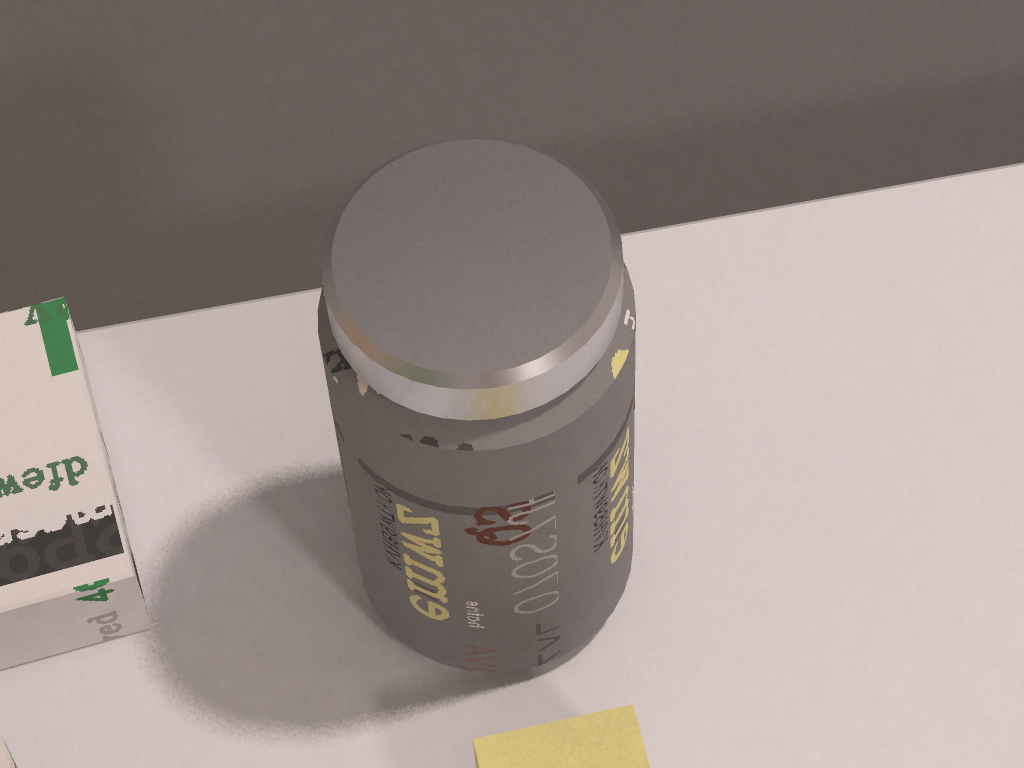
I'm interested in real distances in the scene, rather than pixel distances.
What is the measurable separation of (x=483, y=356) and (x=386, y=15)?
0.835 ft

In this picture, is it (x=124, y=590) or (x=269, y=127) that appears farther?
(x=269, y=127)

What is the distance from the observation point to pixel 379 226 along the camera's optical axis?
503 millimetres

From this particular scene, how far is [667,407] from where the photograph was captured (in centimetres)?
62.4

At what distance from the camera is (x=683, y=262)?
64.4cm

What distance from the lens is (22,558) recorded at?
1.900 ft

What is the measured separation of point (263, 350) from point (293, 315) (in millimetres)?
12

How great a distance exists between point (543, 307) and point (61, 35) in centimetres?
25.6

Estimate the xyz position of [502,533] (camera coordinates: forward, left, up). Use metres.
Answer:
(0.530, 0.002, -0.029)

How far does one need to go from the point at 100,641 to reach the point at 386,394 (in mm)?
131

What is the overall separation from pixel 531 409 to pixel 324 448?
129 mm

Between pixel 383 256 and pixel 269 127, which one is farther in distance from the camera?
pixel 269 127

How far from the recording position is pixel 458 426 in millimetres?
501

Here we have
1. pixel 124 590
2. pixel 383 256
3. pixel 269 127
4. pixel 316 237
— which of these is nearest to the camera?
pixel 383 256

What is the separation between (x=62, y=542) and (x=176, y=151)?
0.660ft

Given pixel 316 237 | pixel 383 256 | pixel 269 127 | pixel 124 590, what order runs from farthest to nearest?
pixel 316 237 → pixel 269 127 → pixel 124 590 → pixel 383 256

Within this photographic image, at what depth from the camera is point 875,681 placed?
1.928 feet

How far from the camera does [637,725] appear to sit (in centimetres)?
54.8

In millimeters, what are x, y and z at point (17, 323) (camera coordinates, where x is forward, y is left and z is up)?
(609, 110, 13)

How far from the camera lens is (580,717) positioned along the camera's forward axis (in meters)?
0.55

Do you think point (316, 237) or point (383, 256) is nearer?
point (383, 256)

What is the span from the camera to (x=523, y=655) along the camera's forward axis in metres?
0.58

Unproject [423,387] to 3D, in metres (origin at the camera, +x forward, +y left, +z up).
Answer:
(0.489, 0.016, -0.001)
